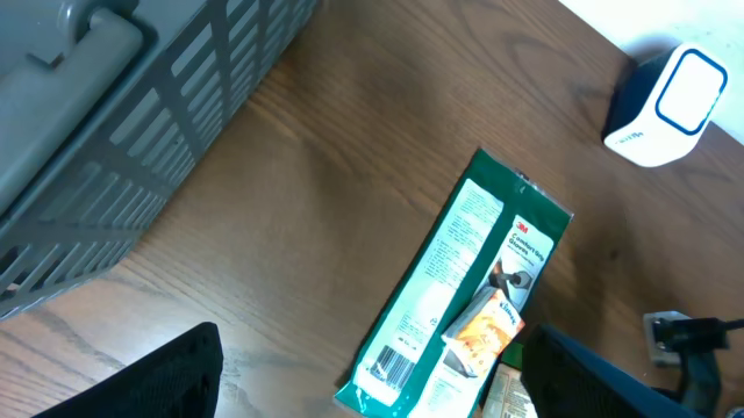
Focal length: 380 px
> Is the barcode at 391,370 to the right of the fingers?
yes
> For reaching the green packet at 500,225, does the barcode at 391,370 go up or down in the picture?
up
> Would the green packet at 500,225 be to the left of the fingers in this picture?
no
